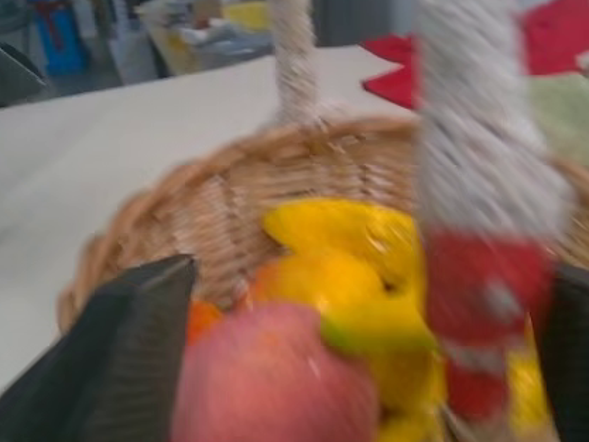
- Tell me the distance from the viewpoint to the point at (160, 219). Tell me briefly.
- 227 millimetres or so.
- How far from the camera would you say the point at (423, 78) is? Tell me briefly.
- Roughly 85 millimetres.
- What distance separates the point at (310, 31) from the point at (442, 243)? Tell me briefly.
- 173 millimetres
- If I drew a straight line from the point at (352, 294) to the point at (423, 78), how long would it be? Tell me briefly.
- About 122 millimetres.
